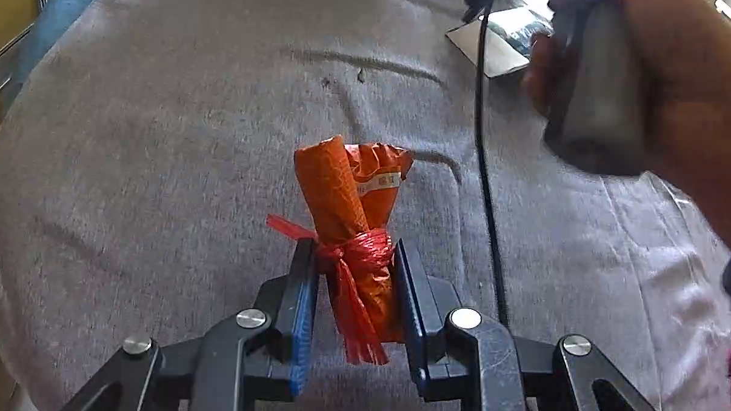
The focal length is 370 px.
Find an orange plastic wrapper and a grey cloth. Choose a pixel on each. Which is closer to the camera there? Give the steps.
Orange plastic wrapper: pixel (351, 185), depth ≈ 11.0 cm
Grey cloth: pixel (253, 37), depth ≈ 21.7 cm
Comparison: 11.0 < 21.7
Closer: orange plastic wrapper
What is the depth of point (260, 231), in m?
0.15
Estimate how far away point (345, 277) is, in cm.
10.2
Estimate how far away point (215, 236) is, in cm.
13.9
